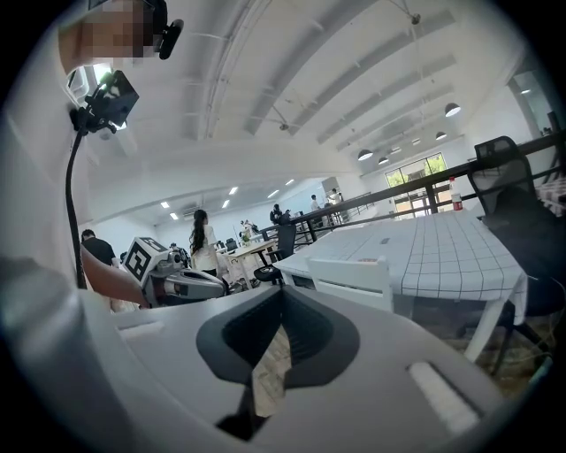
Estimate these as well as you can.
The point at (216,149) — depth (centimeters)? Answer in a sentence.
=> The distance between the lens and the point at (216,149) is 272.4 centimeters.
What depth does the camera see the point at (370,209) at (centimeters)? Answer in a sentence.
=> The camera is separated from the point at (370,209) by 493.9 centimeters.
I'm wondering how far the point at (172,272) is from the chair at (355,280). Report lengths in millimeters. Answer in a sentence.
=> A straight line from the chair at (355,280) to the point at (172,272) would be 524 millimeters long.
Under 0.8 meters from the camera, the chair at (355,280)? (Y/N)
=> Y
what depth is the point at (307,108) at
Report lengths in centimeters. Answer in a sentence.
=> From the lens, the point at (307,108) is about 275.5 centimeters away.
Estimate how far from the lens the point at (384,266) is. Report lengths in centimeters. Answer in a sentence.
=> The distance between the lens and the point at (384,266) is 32.2 centimeters.
